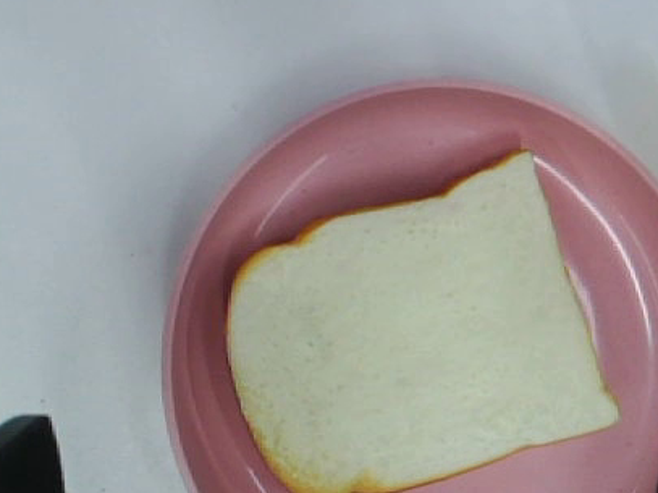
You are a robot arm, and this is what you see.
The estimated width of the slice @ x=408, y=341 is one hundred twenty-seven millimetres.
